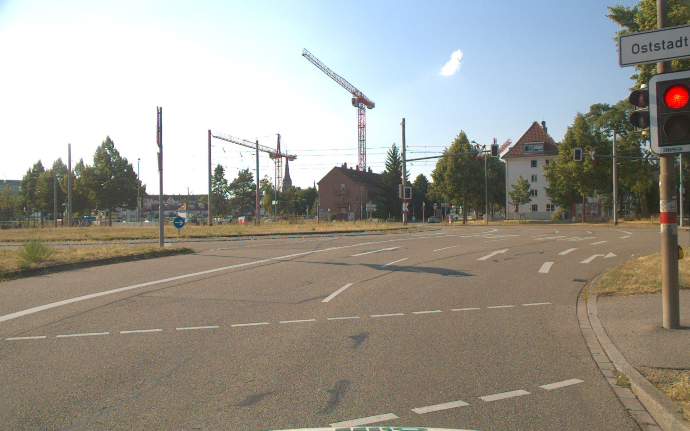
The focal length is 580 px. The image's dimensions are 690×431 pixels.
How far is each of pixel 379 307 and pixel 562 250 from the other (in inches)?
552

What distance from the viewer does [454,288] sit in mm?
11641

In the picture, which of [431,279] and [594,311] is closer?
[594,311]

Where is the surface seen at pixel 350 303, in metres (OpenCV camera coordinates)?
(0.00, 1.48, 9.80)

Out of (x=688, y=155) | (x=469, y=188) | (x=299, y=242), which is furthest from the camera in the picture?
(x=469, y=188)

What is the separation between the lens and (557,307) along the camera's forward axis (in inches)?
372

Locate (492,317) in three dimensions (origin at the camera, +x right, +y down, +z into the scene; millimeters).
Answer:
(2109, 1494, 8631)

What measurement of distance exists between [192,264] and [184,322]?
9053mm

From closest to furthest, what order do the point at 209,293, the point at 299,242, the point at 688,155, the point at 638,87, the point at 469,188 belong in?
the point at 209,293 → the point at 638,87 → the point at 299,242 → the point at 688,155 → the point at 469,188

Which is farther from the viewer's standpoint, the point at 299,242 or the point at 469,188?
the point at 469,188

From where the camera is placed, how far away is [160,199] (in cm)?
2130

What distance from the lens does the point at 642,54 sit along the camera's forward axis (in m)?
7.61

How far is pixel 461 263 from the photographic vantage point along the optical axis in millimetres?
17106

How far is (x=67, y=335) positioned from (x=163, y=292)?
3.83 meters

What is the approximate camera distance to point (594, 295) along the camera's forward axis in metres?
10.5

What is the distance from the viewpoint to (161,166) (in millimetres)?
21389

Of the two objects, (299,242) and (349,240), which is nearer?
(299,242)

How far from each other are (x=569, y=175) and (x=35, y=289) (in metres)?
60.8

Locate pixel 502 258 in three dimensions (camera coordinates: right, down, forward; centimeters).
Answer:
(484, 140, 1850)

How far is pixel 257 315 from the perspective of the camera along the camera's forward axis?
869cm

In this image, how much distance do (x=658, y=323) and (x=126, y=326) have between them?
720 centimetres

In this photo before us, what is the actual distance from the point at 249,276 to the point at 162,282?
2.18 meters

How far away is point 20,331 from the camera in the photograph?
744cm
